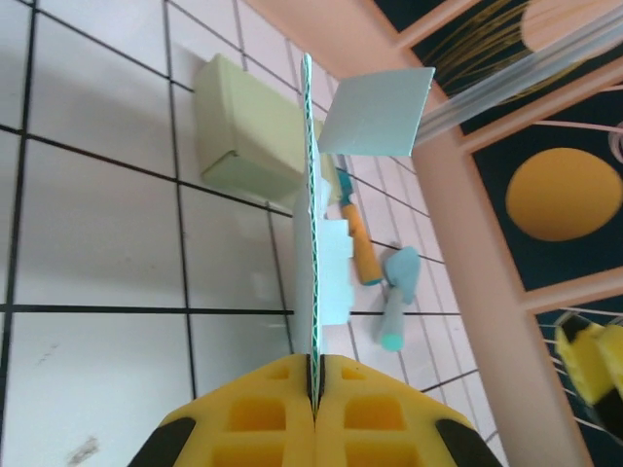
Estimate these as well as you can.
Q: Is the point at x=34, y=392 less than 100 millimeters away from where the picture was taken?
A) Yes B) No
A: B) No
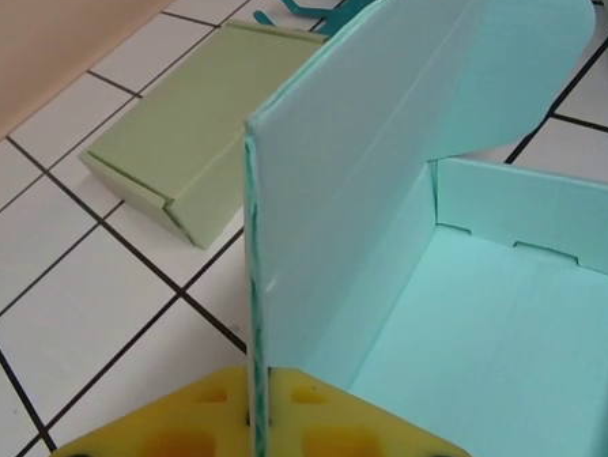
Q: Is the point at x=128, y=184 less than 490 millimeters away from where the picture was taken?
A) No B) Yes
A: B) Yes
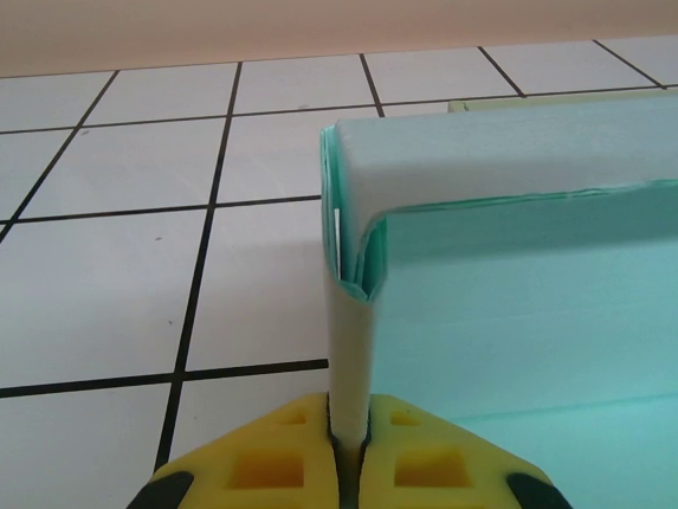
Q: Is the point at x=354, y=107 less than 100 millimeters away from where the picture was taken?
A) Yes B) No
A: B) No
